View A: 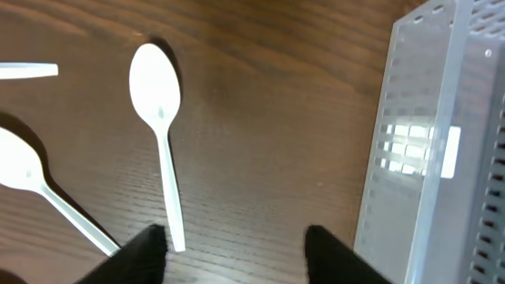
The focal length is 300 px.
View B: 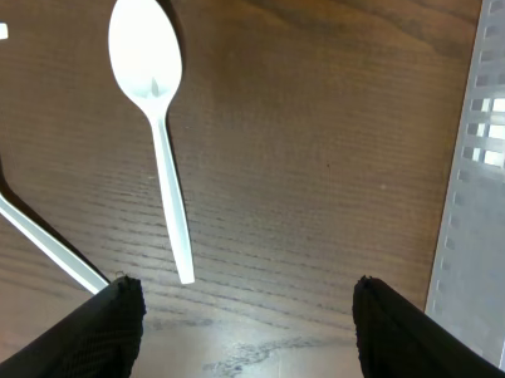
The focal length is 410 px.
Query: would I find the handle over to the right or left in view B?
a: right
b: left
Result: b: left
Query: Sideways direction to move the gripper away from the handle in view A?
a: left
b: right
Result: b: right
